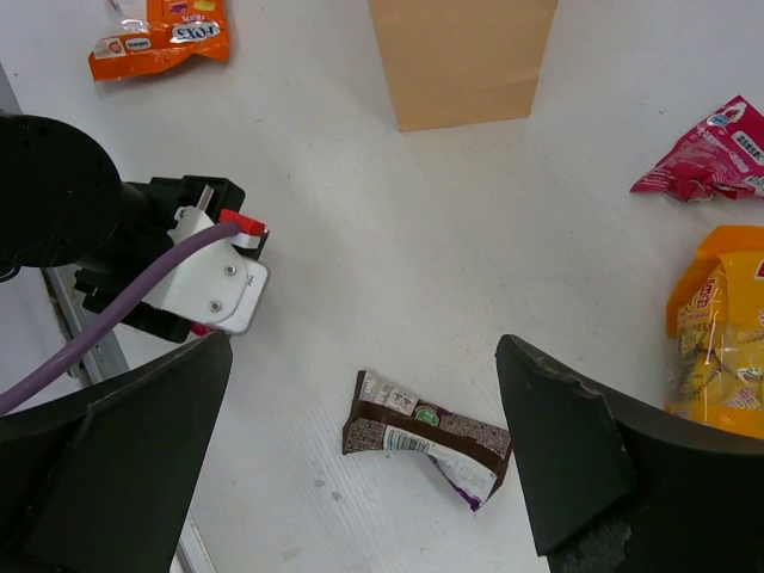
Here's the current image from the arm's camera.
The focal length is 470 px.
Horizontally, the paper bag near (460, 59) is offset from the gripper to the right.
The red packet near (718, 160) is located 327 mm from the end effector's fingertips.
Along the tool axis, the orange-yellow pouch near (714, 309) sits beyond the tool tip by 88 mm.
Moving straight along its axis, the tool tip reaches the level of the paper bag after 249 mm.
